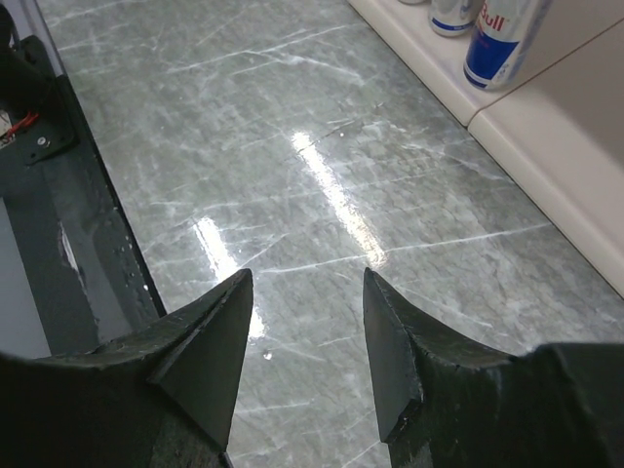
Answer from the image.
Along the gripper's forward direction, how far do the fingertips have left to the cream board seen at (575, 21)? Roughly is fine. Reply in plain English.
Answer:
The forward offset of the cream board seen at (575, 21) from the gripper's fingertips along the gripper's axis is 35 cm.
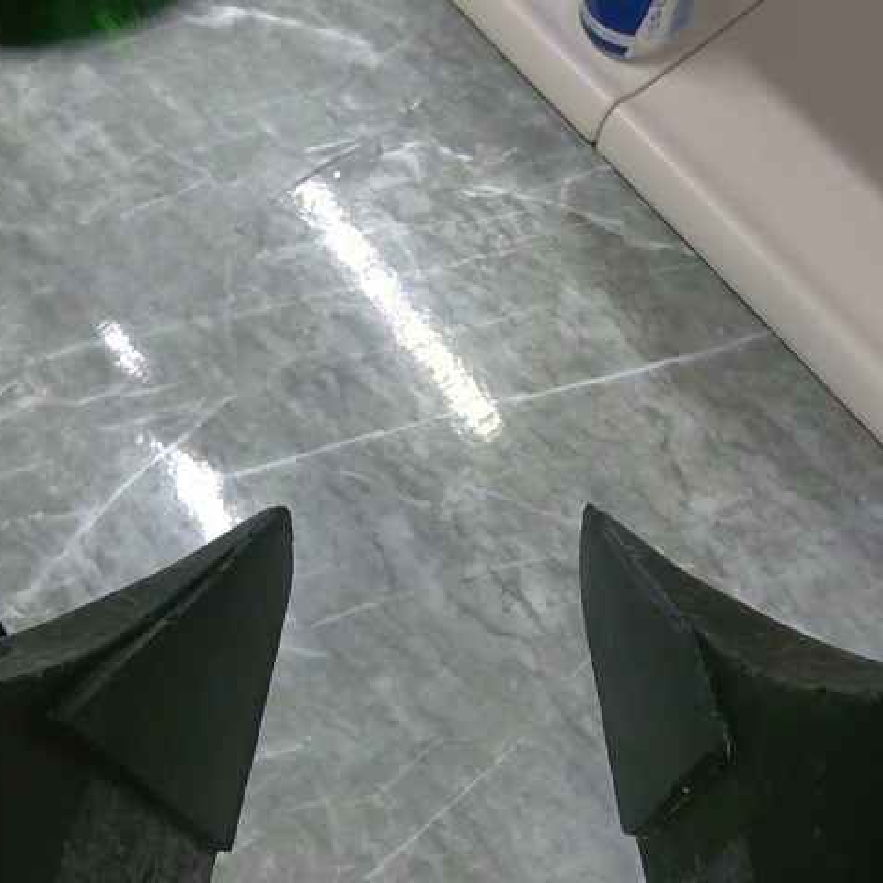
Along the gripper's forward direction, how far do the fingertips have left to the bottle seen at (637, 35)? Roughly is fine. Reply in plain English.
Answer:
The forward offset of the bottle seen at (637, 35) from the gripper's fingertips along the gripper's axis is 28 cm.
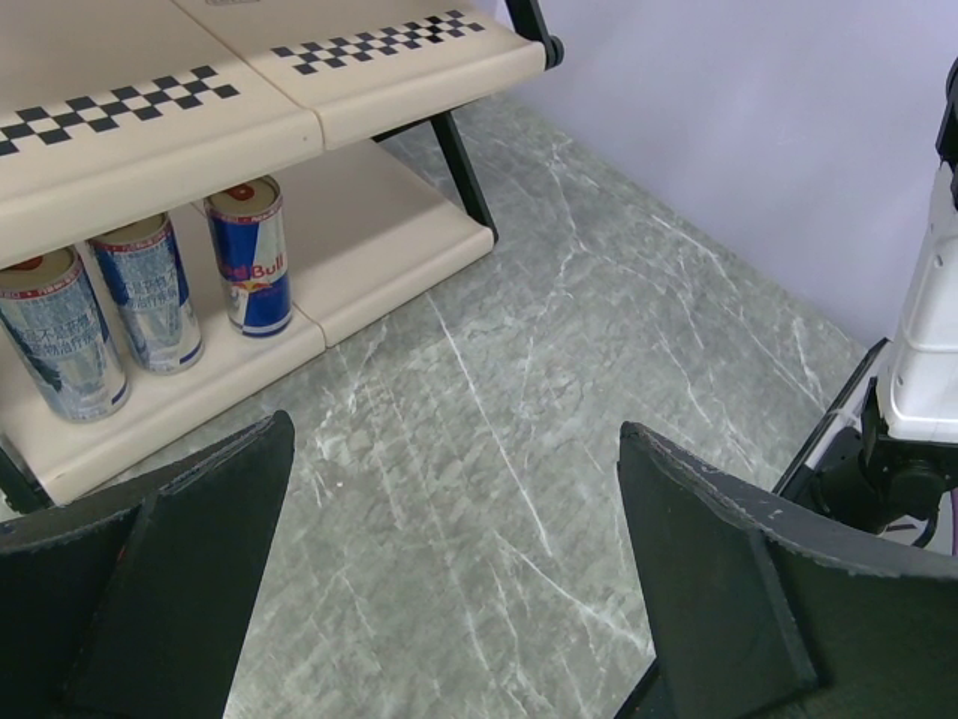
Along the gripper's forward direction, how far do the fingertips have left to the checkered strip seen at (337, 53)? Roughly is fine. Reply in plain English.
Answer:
The forward offset of the checkered strip seen at (337, 53) from the gripper's fingertips along the gripper's axis is 35 cm.
